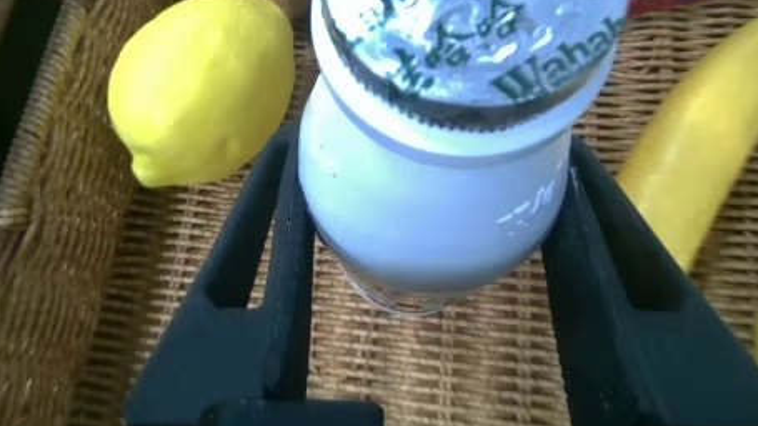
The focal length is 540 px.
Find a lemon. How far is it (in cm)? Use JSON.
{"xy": [200, 84], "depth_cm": 19.3}
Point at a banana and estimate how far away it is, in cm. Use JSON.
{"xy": [737, 107], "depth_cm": 19.4}
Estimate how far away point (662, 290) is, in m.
0.095
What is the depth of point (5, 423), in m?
0.182
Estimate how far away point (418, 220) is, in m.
0.092
